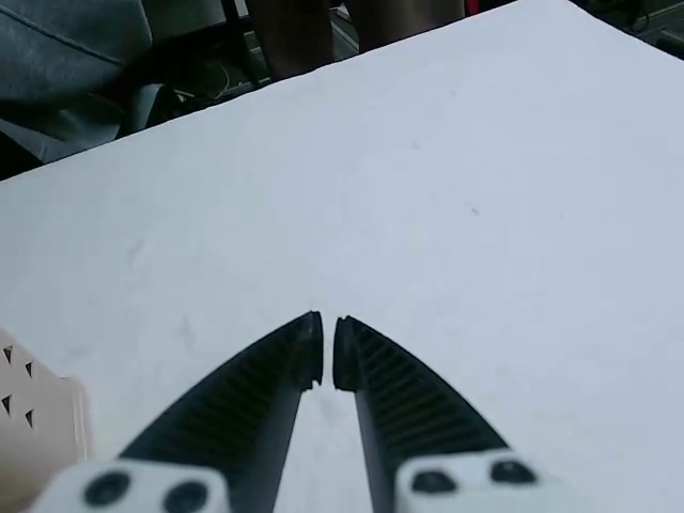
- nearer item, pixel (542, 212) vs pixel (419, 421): Pixel (419, 421)
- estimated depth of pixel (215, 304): 306 mm
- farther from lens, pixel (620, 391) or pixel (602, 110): Pixel (602, 110)
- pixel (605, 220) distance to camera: 322 mm
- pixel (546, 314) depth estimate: 281 mm
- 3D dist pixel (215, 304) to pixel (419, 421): 234 mm
